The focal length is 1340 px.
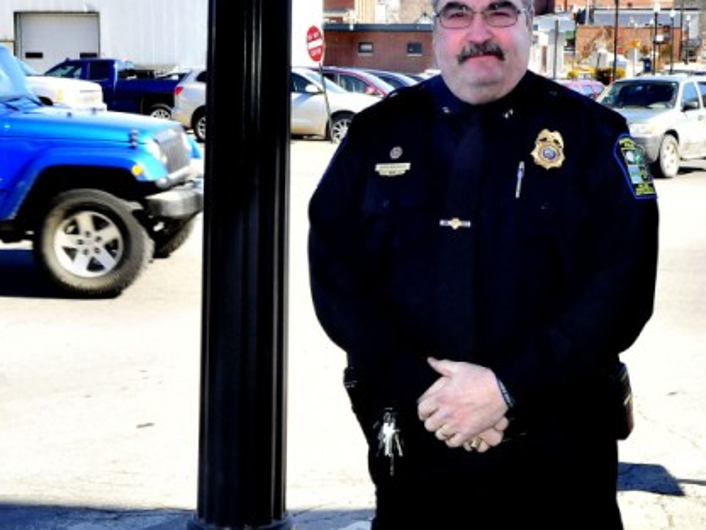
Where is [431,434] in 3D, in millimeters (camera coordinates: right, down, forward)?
(161, 344, 2737)

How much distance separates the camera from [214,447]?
122 inches

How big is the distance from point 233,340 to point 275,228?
0.27m

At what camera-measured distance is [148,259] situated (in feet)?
33.8

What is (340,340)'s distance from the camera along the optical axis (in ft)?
9.25

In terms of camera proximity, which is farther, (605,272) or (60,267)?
(60,267)

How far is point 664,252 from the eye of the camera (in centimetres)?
1324

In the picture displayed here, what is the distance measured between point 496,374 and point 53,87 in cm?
2375

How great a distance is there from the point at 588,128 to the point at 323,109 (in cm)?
2584

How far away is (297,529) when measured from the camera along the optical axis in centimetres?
518

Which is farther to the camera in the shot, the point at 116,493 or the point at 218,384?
the point at 116,493

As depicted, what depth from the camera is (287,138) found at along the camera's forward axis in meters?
3.11

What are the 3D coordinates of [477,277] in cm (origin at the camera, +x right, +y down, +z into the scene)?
(25, 3, 269)

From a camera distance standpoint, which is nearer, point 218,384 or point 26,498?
point 218,384

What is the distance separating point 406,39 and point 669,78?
47.1 metres

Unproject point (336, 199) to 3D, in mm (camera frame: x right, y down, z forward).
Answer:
(-34, -139, 2845)

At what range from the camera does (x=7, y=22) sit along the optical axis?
47911 mm

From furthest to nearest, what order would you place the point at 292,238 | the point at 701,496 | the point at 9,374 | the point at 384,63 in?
the point at 384,63
the point at 292,238
the point at 9,374
the point at 701,496

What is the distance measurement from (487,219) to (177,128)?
8731mm

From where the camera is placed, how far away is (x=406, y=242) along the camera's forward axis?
9.00ft

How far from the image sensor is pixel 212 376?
3.06m

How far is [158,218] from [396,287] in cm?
769

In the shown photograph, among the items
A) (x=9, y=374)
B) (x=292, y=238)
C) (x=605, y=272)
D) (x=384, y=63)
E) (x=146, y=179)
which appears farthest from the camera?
(x=384, y=63)
